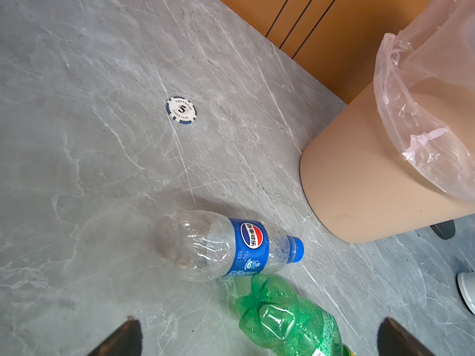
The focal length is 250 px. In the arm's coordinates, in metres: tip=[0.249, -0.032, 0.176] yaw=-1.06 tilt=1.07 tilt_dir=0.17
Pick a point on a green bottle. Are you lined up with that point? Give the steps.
Green bottle: at (292, 331)
Where the gripper would land if lowered vertically: (159, 338)
Gap right in the image ≈ 0.100 m
Gap up in the image ≈ 0.003 m
Image right, in the arm's axes = (cos(yaw), sin(yaw)) = (cos(-1.06), sin(-1.06)) = (0.489, -0.872)
Image up, in the arm's axes = (-sin(yaw), cos(yaw)) = (0.872, 0.489)
Move = gap right * image right + gap up * image up = 0.100 * (0.489, -0.872) + 0.003 * (0.872, 0.489) = (0.052, -0.086) m
Goal = tip + move = (0.249, -0.032) + (0.052, -0.086) = (0.301, -0.118) m
Length of the move = sqrt(0.052^2 + (-0.086)^2) = 0.100 m
Lined up (within 0.02 m)? 0.100 >= 0.02, so no
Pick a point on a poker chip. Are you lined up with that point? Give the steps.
Poker chip: at (181, 110)
Where the gripper would land if lowered vertically: (159, 338)
Gap right in the image ≈ -0.018 m (measured parallel to the ground, though from here the point appears right of the landing spot)
Gap up in the image ≈ 0.248 m
Image right, in the arm's axes = (cos(yaw), sin(yaw)) = (cos(-1.06), sin(-1.06)) = (0.489, -0.872)
Image up, in the arm's axes = (-sin(yaw), cos(yaw)) = (0.872, 0.489)
Move = gap right * image right + gap up * image up = -0.018 * (0.489, -0.872) + 0.248 * (0.872, 0.489) = (0.207, 0.137) m
Goal = tip + move = (0.249, -0.032) + (0.207, 0.137) = (0.456, 0.105) m
Length of the move = sqrt(0.207^2 + 0.137^2) = 0.248 m
Lined up (within 0.02 m)? 0.248 >= 0.02, so no
